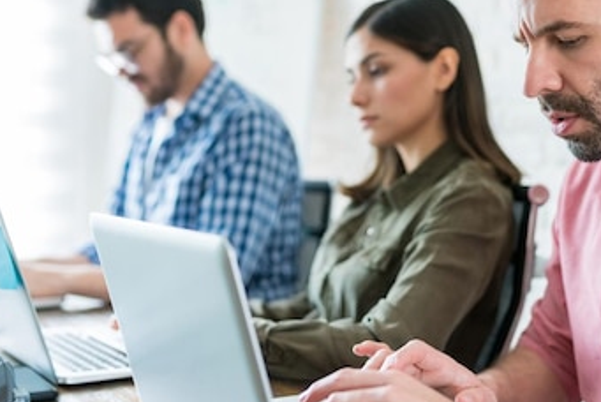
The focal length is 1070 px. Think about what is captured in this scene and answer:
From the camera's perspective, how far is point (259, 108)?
244cm

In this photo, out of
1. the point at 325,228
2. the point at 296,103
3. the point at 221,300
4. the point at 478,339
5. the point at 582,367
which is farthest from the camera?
the point at 296,103

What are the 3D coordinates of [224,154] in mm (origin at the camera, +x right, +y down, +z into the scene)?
(-169, -105, 2384)

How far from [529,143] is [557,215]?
44.4 inches

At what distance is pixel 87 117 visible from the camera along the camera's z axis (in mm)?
3684

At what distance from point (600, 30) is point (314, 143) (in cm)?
233

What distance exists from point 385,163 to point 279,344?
0.63 m

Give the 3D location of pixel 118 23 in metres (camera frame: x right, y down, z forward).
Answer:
(-0.46, -0.44, 2.67)

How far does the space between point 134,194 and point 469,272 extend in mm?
1316

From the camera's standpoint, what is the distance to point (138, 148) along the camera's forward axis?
2790 millimetres

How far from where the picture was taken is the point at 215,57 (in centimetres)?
350

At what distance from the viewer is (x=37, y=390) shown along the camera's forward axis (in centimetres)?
132

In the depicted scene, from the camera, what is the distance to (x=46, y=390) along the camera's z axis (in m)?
1.33

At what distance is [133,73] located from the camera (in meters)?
2.68

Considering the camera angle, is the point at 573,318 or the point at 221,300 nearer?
the point at 221,300

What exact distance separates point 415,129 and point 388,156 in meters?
0.11

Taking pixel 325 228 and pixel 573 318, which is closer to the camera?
pixel 573 318

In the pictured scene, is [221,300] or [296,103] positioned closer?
[221,300]

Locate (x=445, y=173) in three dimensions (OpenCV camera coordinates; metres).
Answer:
(0.25, -0.05, 1.81)

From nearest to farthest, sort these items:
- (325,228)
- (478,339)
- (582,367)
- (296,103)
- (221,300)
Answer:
(221,300) < (582,367) < (478,339) < (325,228) < (296,103)

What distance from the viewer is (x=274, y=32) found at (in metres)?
3.40

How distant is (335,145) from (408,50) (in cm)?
154

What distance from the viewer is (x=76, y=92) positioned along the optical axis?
3652 millimetres
